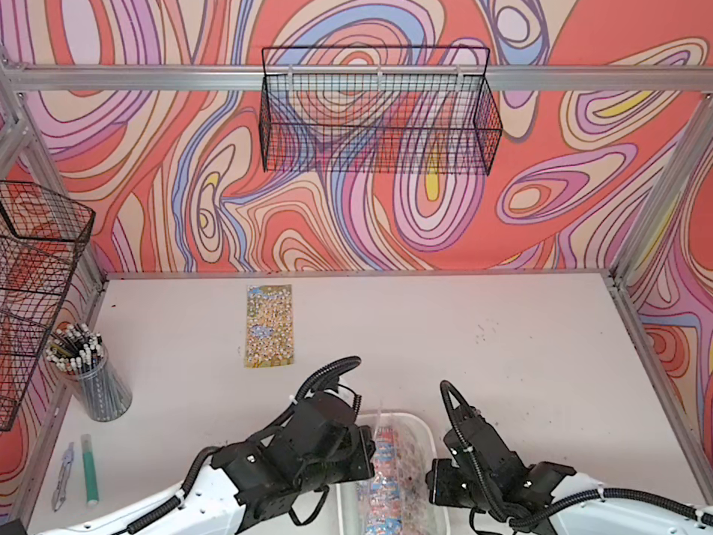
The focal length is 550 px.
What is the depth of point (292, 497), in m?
0.593
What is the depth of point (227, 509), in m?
0.524
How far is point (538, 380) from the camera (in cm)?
105.6
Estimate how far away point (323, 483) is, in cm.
66.0
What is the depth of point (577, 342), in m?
1.114
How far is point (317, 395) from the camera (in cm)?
62.3
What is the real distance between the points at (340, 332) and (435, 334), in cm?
19.4
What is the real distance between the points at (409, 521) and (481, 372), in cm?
37.2
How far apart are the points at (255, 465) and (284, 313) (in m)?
0.601
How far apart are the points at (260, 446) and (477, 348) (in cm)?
60.9
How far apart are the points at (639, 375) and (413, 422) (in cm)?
48.4
